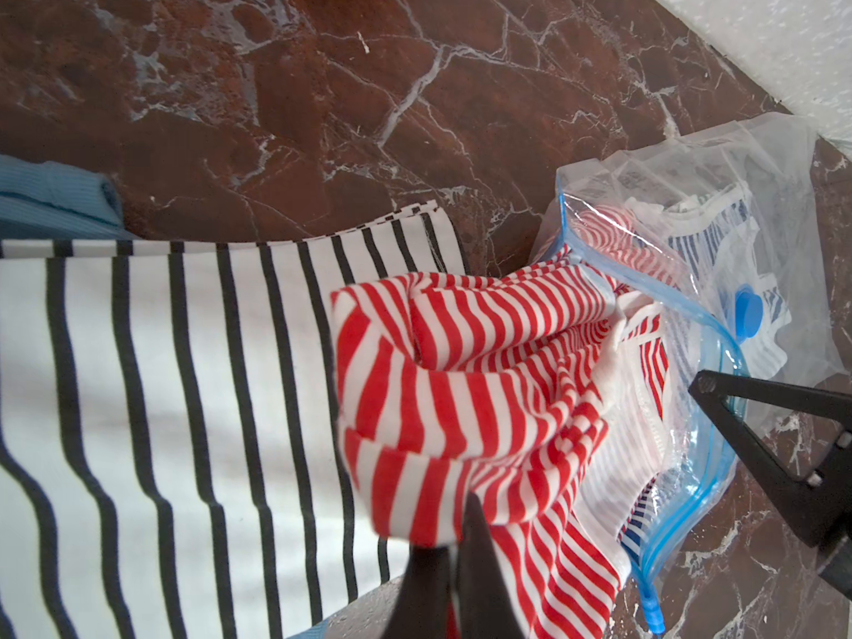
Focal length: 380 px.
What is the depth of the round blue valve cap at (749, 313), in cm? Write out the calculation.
Physical size: about 4.6 cm
Endpoints: (749, 286), (749, 338)
Size in pixels = 338 - 286 = 52 px
Distance = focal length * physical size / size in pixels = 380 * 4.6 / 52 = 33.6 cm
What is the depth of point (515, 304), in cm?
12.5
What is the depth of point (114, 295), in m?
0.146
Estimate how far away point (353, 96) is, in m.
0.224
